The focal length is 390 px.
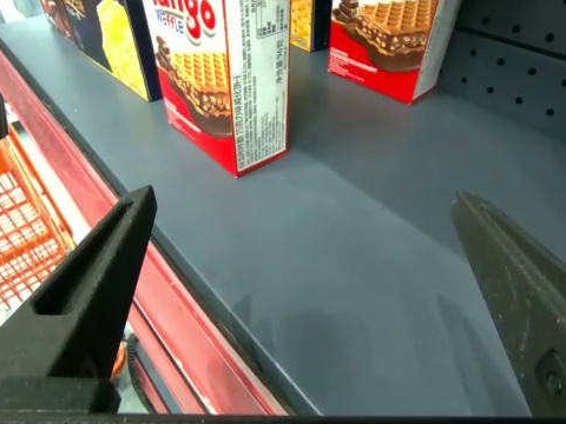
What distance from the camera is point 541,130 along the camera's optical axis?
316mm

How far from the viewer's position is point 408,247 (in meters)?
0.230

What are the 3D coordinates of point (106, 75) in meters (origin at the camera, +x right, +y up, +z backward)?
(-0.171, 0.132, -0.371)

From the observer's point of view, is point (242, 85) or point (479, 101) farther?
point (479, 101)

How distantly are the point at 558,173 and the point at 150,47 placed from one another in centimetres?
32.3

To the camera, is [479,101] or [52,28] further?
[52,28]

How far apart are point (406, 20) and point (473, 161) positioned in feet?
0.398

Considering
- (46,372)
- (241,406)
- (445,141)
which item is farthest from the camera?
(445,141)

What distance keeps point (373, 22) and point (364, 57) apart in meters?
0.031

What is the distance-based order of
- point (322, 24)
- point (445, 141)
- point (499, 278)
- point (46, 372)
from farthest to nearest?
1. point (322, 24)
2. point (445, 141)
3. point (499, 278)
4. point (46, 372)

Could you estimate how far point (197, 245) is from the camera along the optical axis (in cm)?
22.7

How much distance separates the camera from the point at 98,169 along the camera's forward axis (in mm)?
285

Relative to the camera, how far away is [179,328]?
215mm

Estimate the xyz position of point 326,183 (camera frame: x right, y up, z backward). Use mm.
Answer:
(29, 20, -268)

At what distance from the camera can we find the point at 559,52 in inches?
11.17

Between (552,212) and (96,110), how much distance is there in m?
0.357

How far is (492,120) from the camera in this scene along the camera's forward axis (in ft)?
1.071

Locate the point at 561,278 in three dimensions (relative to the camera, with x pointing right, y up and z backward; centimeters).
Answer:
(6.3, -1.5, -8.7)

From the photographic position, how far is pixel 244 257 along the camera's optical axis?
22.4 cm

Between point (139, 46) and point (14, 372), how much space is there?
28.9cm

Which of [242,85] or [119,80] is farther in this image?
[119,80]

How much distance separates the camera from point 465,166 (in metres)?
0.283

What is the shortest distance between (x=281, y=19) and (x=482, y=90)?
21.6 cm
